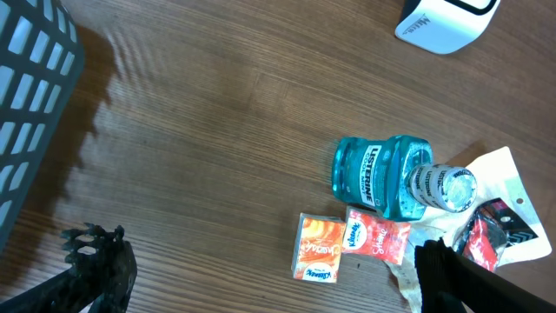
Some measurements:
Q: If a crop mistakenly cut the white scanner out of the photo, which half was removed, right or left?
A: right
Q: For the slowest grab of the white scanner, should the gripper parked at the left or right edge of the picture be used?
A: left
